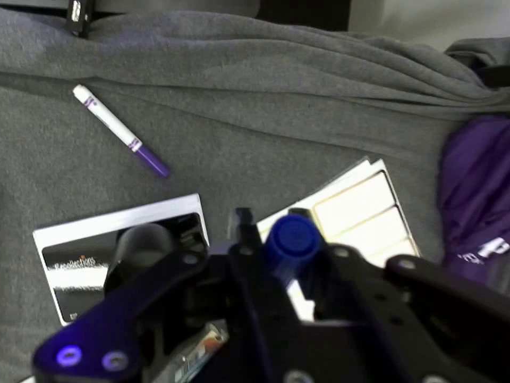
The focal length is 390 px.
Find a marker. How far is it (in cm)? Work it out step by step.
Pixel: (85, 96)
Edges: (75, 87), (166, 176)
Apparent size = √((166 - 75)² + (176 - 87)²) = 127 px
Physical size ≈ 13.7 cm
Depth = focal length · physical size / apparent size = 390 · 13.7 / 127 = 42.1 cm
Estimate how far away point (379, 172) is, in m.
0.476
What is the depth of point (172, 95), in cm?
43.2
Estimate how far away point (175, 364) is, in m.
0.505
